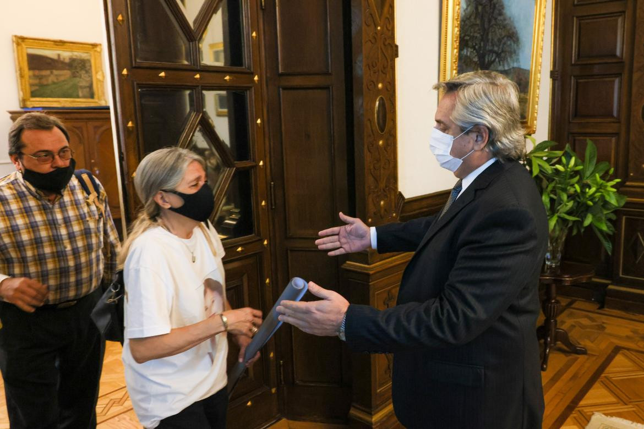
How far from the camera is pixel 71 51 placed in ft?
23.2

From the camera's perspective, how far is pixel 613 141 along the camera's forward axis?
5.04 metres

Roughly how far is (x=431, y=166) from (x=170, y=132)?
5.42 ft

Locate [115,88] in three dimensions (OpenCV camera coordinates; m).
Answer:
(-0.84, -0.51, 2.18)

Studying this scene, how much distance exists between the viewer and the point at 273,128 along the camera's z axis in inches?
112

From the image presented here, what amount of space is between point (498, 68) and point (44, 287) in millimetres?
3370

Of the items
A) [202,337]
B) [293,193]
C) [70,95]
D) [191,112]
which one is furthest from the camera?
[70,95]

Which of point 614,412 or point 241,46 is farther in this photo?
point 614,412

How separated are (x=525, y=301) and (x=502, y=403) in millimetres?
315

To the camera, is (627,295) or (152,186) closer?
(152,186)

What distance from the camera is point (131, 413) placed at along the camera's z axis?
346 centimetres

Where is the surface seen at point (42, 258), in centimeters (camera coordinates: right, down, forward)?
(-126, 20, 241)

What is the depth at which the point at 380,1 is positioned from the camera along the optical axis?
2.68m

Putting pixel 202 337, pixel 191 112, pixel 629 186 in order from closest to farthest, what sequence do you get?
pixel 202 337, pixel 191 112, pixel 629 186

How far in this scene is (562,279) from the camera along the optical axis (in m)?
3.80

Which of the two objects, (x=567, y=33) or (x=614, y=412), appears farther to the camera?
(x=567, y=33)

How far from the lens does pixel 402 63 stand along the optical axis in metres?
3.01

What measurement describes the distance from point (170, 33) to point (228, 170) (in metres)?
0.69

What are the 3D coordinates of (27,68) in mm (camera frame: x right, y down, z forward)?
(-3663, -1816, 6664)

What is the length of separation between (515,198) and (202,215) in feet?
3.36

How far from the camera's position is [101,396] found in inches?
146

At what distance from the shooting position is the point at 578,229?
524 cm

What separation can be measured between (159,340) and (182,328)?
0.26 ft
